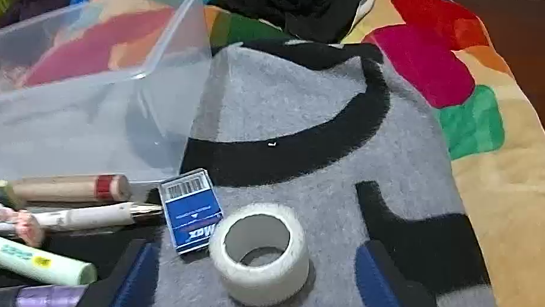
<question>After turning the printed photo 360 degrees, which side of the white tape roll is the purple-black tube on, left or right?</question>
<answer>left</answer>
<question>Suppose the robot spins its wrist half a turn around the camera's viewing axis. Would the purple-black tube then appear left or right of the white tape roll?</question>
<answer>right</answer>
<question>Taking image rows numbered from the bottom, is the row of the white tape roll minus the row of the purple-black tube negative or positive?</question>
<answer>positive</answer>
